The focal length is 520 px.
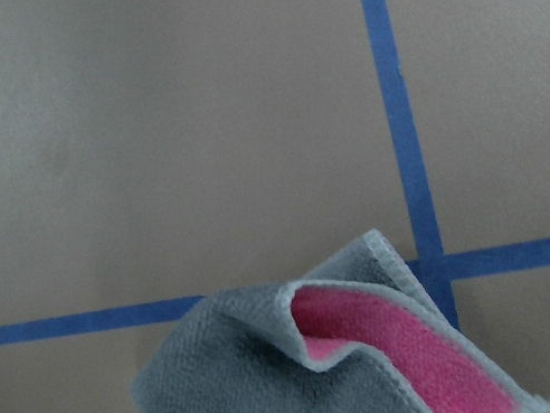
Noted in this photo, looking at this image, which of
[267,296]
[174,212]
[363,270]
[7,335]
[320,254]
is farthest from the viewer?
[7,335]

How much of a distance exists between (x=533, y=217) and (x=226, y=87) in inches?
5.73

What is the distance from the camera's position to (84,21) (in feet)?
0.94

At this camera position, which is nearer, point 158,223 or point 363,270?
point 363,270

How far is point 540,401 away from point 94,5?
28.4 centimetres

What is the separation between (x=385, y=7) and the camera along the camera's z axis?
0.23 meters

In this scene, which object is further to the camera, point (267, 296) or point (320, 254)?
point (320, 254)

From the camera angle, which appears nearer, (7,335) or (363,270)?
(363,270)

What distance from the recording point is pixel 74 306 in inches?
10.18

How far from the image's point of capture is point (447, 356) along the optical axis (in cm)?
18.9

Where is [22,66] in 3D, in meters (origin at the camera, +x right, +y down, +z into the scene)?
(-0.148, -0.082, 0.297)

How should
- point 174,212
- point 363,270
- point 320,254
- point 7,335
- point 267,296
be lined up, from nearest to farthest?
point 267,296
point 363,270
point 320,254
point 174,212
point 7,335

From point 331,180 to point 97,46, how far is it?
0.15 meters

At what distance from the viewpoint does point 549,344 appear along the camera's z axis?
0.19m

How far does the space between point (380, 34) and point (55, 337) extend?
0.22 m

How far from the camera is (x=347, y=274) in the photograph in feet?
0.67

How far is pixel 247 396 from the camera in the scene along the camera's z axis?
0.666 ft

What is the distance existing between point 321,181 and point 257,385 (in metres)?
0.09

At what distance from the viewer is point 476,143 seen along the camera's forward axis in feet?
0.69

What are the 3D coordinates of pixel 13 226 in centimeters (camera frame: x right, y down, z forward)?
(-14.5, 1.1, 28.0)

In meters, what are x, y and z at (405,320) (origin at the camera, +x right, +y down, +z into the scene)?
(0.048, 0.042, 0.191)

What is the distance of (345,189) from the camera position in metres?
0.22

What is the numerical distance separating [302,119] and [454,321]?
0.11m
